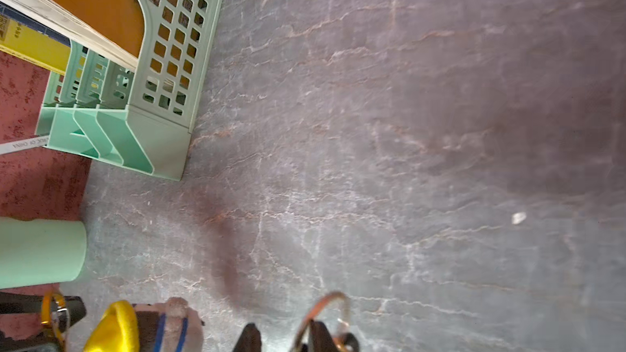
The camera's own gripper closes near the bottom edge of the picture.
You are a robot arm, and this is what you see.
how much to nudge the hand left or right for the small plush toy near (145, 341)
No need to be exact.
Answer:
left by 0.10 meters
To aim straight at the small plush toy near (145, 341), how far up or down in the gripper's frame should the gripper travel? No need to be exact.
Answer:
down by 0.10 meters
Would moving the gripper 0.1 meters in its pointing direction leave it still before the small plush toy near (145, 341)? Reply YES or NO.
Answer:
NO
